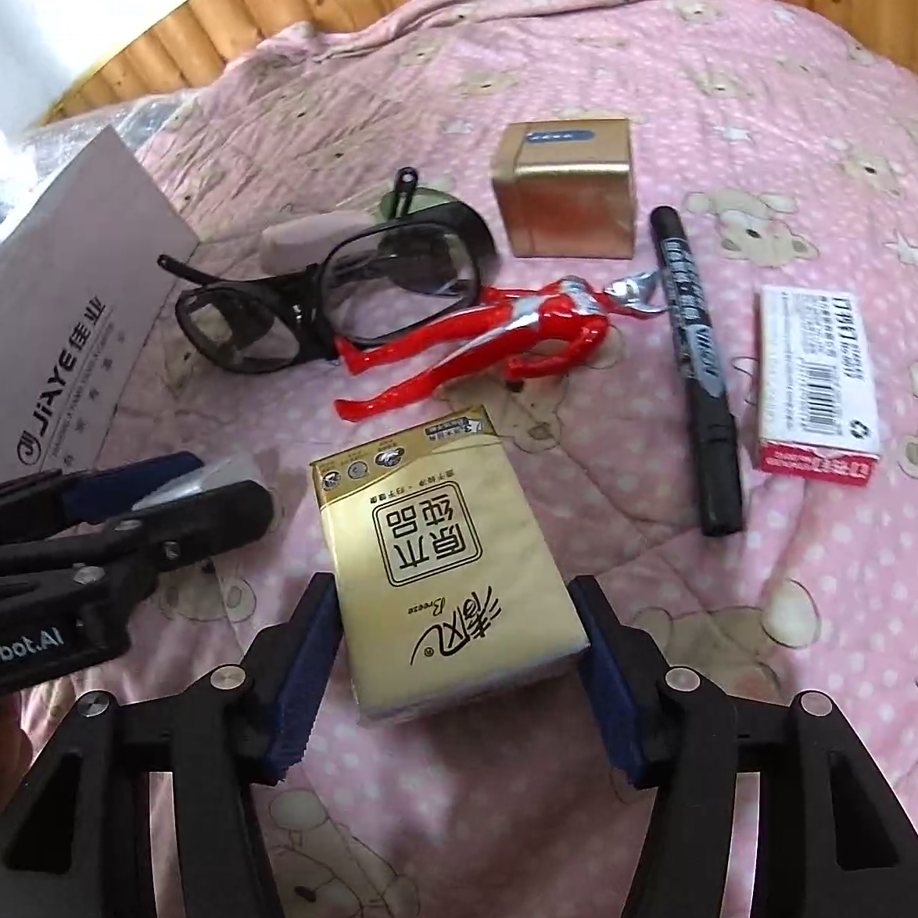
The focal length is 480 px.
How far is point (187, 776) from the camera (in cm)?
5.1
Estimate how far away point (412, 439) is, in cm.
13.1
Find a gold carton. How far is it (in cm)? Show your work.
Location: (454, 602)
Opposite edges: (339, 597), (540, 531)
Apparent size = sqrt((540 - 339)^2 + (597 - 531)^2) = 212 px
Real size: about 5.0 cm
Distance from the camera = focal length * real size / apparent size = 480 * 5.0 / 212 = 11.3 cm
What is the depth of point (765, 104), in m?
0.203
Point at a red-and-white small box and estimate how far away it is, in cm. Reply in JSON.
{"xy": [819, 404], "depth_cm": 10.5}
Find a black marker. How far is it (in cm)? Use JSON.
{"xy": [711, 425], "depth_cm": 12.4}
